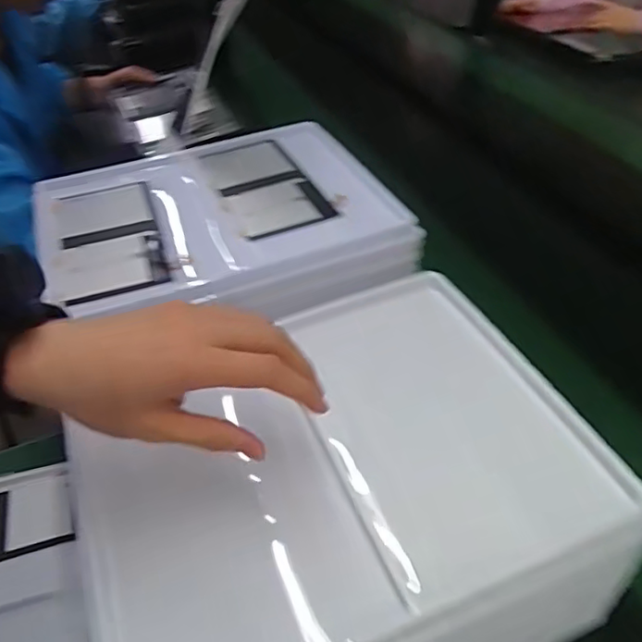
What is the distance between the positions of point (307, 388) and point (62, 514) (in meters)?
0.487

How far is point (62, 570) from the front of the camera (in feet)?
2.104

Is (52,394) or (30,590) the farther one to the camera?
(30,590)

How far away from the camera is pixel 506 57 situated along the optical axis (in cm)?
148.2

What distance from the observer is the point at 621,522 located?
0.362 meters

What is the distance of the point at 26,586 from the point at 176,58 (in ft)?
2.886

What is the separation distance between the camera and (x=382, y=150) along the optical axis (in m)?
0.855

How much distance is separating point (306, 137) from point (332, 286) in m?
0.223

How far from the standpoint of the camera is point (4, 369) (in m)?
0.305

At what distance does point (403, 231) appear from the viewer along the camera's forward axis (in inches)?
20.52

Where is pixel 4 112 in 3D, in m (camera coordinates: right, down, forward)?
(-0.424, -0.279, 0.739)

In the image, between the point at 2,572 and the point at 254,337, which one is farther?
the point at 2,572

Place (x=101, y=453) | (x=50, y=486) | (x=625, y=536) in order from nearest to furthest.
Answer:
(x=625, y=536) → (x=101, y=453) → (x=50, y=486)

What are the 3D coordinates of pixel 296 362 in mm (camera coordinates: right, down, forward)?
(-15, 23, 347)

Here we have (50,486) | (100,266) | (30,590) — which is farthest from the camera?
(50,486)

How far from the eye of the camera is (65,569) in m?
0.642

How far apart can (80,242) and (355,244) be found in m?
0.248

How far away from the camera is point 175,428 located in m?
0.323

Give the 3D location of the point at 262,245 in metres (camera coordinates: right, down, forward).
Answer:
(-0.052, -0.067, 0.517)

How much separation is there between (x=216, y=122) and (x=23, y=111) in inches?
11.88

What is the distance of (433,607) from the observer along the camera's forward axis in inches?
13.08

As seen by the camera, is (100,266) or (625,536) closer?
(625,536)

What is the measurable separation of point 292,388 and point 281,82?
3.846 ft
